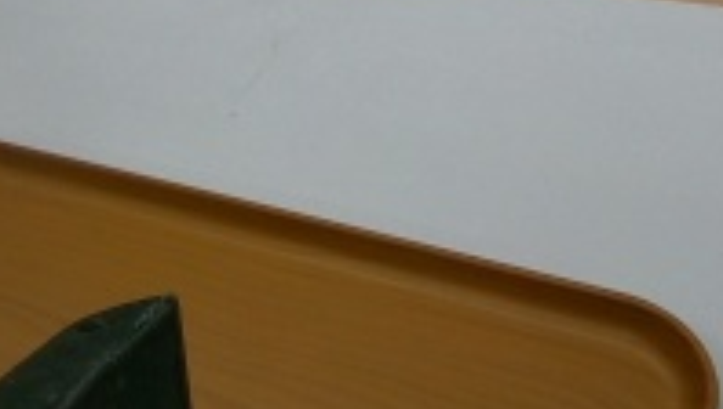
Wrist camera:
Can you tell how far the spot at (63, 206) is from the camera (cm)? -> approximately 33.1 centimetres
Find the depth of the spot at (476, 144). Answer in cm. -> approximately 32.4 centimetres
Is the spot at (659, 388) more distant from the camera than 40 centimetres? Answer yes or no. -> no
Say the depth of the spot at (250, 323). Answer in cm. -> approximately 26.3 centimetres
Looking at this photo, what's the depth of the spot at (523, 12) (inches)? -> approximately 16.0 inches
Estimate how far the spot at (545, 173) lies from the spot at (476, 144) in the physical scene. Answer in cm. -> approximately 3.4 centimetres
